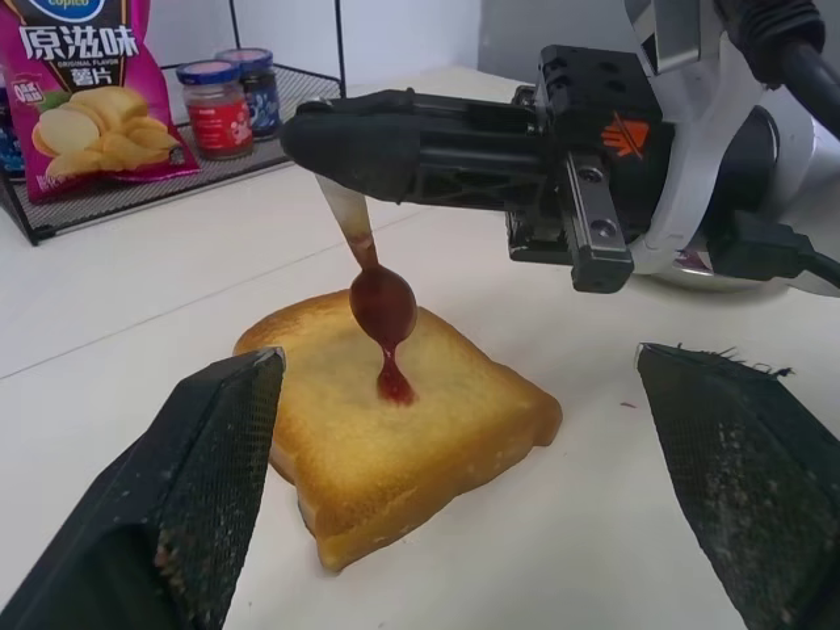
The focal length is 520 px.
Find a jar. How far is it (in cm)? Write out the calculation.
Location: (214, 95)
Opposite edges: (206, 61), (230, 157)
Span in pixels = √((230 − 206)² + (157 − 61)²) = 99 px
Real span ≈ 9.2 cm
Distance from the camera = focal length × real span ÷ span in pixels = 520 × 9.2 ÷ 99 = 48.3 cm
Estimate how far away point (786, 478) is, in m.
0.062
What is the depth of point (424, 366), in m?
0.236
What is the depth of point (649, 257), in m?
0.158
